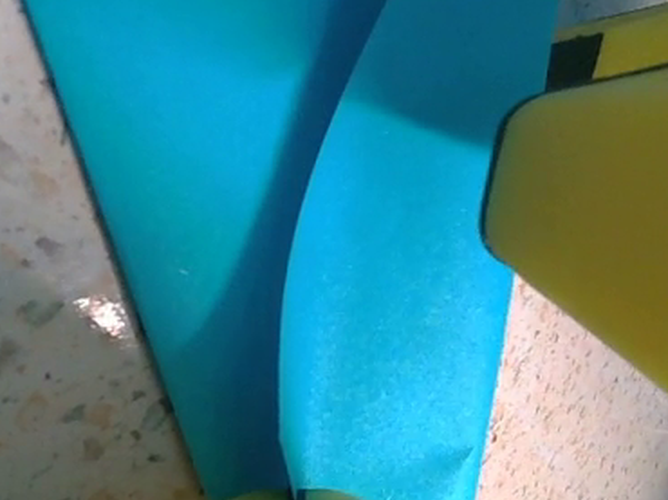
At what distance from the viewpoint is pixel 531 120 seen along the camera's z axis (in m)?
0.064

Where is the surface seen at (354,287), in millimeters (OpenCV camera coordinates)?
(3, 5, 97)

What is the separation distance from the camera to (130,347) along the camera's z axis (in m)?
0.075

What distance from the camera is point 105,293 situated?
0.231 feet

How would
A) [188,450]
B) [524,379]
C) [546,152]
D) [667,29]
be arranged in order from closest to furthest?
[546,152], [188,450], [667,29], [524,379]

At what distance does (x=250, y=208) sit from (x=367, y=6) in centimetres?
2.8

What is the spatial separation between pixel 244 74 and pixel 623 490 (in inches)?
10.46

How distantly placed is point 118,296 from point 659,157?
2.03 inches

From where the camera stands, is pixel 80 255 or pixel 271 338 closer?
pixel 80 255

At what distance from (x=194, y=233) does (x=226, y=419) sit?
0.026 meters

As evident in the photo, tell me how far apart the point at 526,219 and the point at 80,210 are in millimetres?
42

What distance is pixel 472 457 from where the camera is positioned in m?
0.134

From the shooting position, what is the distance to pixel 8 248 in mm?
61

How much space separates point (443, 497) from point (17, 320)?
0.302 feet

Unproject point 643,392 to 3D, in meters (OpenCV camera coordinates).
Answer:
(0.113, 0.052, 0.262)

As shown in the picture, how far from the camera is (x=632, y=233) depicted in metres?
0.058

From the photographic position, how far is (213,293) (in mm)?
80

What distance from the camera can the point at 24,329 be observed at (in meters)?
0.064

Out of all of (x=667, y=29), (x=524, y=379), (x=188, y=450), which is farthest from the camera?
(x=524, y=379)

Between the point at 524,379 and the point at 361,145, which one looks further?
the point at 524,379

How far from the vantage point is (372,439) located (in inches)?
4.32

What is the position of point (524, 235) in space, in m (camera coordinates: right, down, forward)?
(0.017, -0.001, 0.065)

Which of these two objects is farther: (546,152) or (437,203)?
(437,203)
